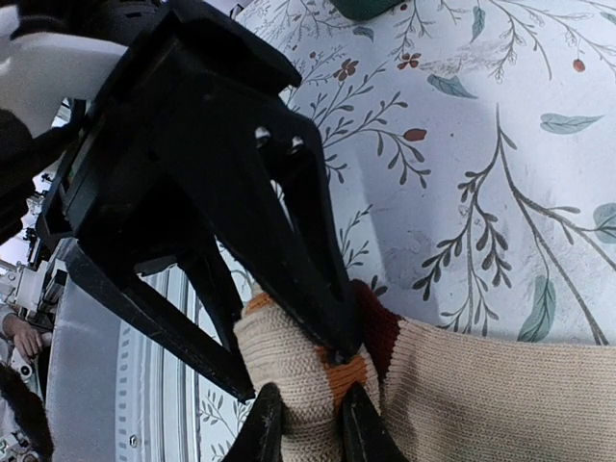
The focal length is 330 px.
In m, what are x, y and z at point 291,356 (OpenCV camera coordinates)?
(-0.005, 0.034, 0.082)

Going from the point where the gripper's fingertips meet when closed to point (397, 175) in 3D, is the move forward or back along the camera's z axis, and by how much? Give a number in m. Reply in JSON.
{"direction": "forward", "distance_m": 0.044}

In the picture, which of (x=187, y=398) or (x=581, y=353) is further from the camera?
(x=187, y=398)

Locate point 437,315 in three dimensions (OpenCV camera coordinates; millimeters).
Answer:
(44, 30, 105)

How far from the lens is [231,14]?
468 millimetres

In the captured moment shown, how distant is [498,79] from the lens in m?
0.120

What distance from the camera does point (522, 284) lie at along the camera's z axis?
0.294ft

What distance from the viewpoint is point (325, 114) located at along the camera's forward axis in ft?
0.609

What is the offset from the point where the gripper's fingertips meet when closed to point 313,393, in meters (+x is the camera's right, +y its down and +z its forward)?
(0.000, -0.010, -0.016)

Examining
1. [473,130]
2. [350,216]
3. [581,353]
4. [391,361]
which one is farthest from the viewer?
[350,216]

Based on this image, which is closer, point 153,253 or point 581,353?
point 581,353

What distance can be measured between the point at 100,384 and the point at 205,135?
316mm

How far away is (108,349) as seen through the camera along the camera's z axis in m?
0.266

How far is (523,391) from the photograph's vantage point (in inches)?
2.83

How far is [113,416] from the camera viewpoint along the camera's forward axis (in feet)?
0.717

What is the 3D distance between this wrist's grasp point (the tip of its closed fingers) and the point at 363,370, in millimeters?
18

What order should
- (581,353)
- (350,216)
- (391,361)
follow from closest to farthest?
(581,353) → (391,361) → (350,216)

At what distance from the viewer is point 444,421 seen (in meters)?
0.083

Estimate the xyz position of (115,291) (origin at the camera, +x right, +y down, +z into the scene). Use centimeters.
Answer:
(-6.0, 1.9, 8.8)

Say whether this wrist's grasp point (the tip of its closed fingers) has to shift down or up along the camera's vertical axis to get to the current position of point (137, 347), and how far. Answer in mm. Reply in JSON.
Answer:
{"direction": "down", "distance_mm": 43}

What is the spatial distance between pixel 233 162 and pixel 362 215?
0.276 feet

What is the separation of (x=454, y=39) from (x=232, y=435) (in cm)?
23.4

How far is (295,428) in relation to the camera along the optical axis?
0.246 ft

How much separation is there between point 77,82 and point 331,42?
0.197 m

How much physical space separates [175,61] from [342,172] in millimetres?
104

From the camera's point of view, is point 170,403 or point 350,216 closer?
point 350,216

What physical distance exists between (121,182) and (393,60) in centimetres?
15.7
